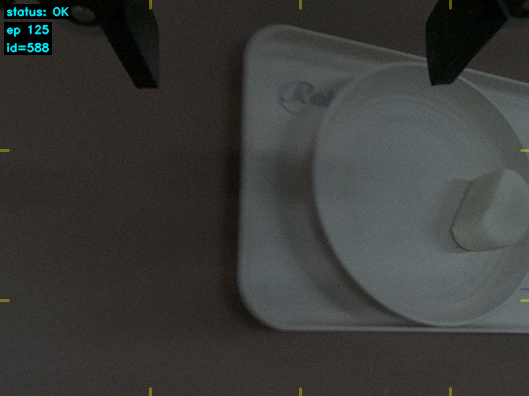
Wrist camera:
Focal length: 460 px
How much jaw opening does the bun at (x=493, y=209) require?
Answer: 5.2 cm
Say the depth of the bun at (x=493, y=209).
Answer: 33.6 cm
